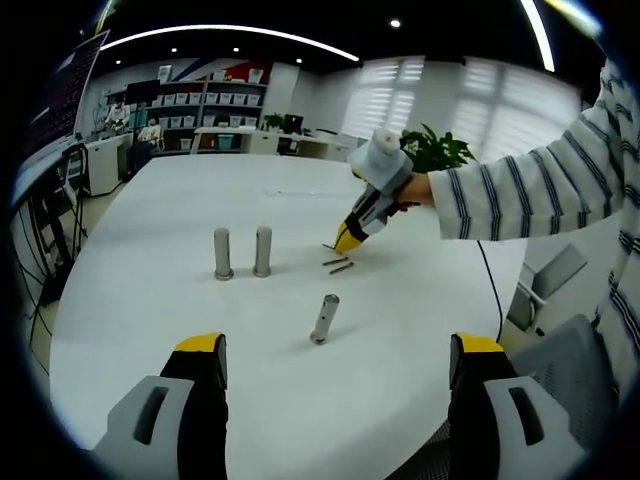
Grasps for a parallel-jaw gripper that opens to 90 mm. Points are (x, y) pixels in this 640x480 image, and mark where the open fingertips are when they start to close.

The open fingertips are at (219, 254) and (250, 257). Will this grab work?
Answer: No

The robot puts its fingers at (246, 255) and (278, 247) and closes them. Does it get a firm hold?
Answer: Yes

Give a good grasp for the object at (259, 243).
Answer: [[247, 249], [278, 252]]

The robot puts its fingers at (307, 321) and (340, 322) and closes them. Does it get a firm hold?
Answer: Yes

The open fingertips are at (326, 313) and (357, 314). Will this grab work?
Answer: No

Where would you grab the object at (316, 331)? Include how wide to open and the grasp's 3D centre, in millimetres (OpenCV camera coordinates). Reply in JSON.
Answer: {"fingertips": [[306, 321], [340, 318]], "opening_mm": 35, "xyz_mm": [-10, 72, 195]}

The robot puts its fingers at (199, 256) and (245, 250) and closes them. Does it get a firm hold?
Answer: Yes

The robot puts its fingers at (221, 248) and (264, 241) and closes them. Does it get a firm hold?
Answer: No

